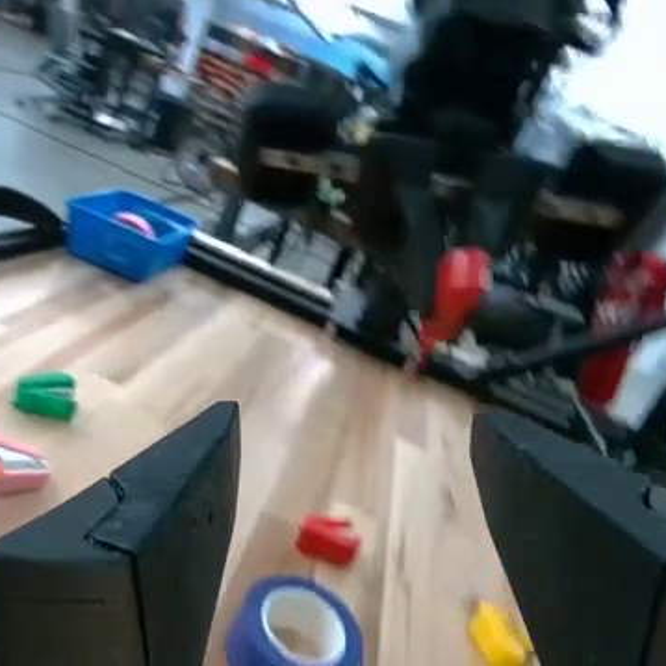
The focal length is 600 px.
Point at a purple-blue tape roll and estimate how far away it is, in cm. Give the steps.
Pixel: (294, 629)
Edge pixels: (234, 621), (355, 621)
Apparent size = 355 - 234 = 121 px
Real size ~ 6.3 cm
Distance = focal length * real size / apparent size = 600 * 6.3 / 121 = 31.2 cm
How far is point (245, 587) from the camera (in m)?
0.339
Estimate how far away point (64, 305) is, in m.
0.574
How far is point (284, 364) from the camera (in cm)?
65.6
